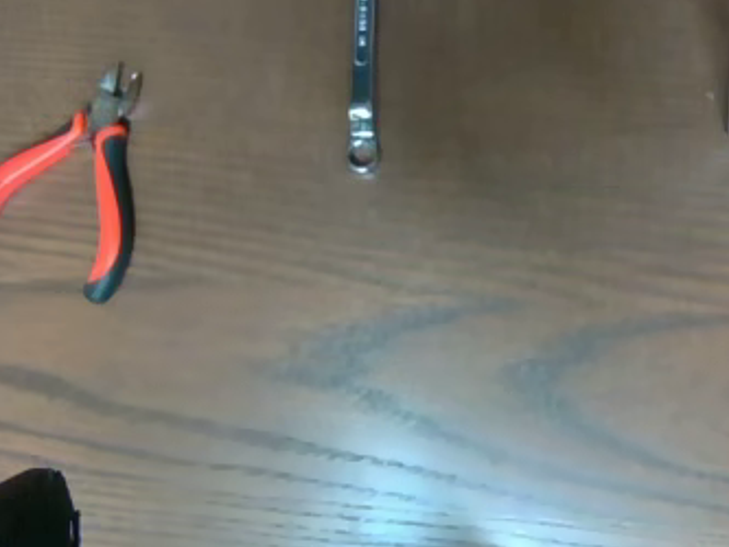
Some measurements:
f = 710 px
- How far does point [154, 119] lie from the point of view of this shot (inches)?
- 13.5 inches
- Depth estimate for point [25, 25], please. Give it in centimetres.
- 35.3 centimetres
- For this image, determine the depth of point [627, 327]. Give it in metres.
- 0.311 metres
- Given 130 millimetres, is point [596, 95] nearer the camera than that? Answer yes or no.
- no
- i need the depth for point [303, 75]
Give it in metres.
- 0.333 metres
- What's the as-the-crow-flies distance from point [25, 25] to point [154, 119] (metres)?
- 0.080 metres
